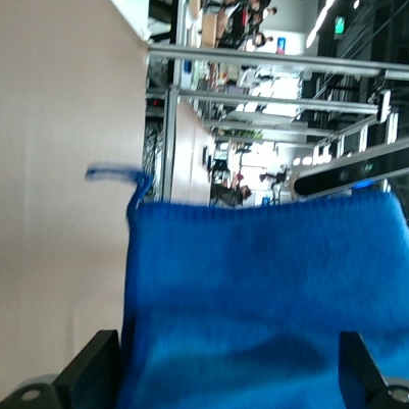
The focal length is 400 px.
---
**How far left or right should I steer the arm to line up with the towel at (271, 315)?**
right by 1.8cm

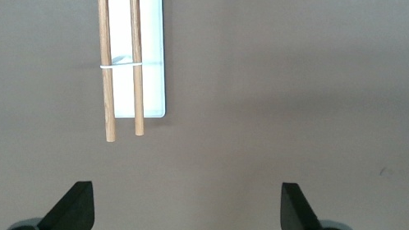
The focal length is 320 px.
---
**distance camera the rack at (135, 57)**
51.4cm

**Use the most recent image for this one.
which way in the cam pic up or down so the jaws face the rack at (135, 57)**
up

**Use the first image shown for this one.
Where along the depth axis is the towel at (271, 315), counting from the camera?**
16.4cm

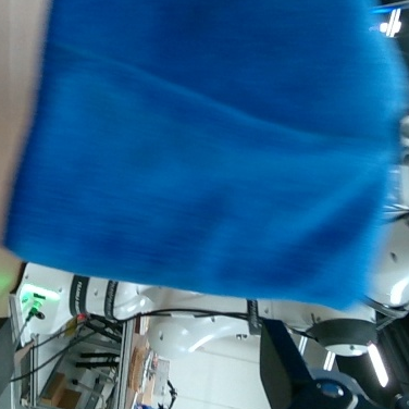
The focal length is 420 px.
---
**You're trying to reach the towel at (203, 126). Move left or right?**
right

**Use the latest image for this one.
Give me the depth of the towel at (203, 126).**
15.8cm

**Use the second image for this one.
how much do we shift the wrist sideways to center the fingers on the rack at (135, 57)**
left by 10.6cm

